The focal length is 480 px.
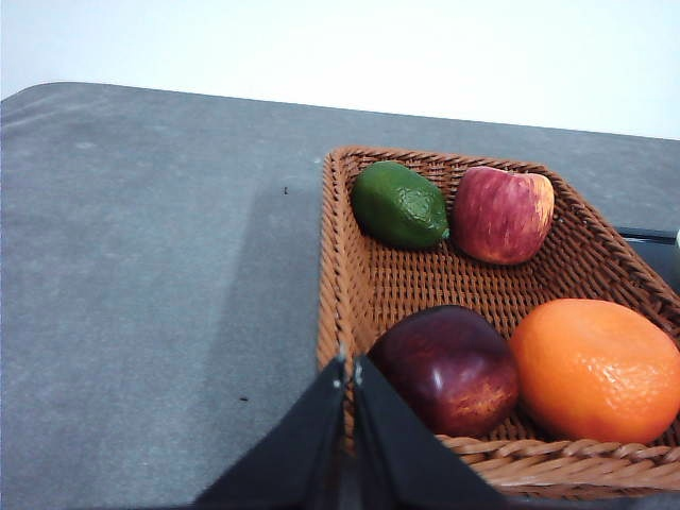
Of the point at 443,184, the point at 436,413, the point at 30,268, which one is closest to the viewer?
the point at 436,413

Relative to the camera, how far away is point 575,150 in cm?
66.8

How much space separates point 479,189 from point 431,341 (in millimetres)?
167

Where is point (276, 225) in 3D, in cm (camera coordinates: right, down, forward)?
(-6.5, -2.4, 40.8)

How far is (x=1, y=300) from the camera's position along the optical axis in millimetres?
297

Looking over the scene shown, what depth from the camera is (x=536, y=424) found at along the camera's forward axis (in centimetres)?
23.7

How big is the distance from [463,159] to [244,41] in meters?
0.386

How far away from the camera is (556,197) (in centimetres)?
38.2

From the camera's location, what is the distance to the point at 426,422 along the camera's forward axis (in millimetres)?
196

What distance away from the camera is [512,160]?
16.31 inches

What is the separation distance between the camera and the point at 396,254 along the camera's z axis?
369 millimetres

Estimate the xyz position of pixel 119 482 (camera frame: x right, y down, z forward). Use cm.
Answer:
(-10.2, 10.0, 21.1)

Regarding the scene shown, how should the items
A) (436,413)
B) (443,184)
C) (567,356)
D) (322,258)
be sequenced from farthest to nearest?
(443,184), (322,258), (567,356), (436,413)

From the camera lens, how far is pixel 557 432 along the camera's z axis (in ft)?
0.731

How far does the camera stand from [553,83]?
27.30 inches

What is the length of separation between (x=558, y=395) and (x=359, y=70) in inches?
22.13

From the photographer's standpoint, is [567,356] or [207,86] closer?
[567,356]

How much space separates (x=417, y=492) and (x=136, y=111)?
642 millimetres

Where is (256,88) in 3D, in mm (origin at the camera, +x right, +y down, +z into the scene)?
(-136, -232, 678)

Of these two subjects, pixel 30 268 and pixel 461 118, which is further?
pixel 461 118

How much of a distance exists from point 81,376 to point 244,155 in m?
0.320

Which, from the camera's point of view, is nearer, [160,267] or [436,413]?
[436,413]

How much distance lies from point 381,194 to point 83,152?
0.323 m
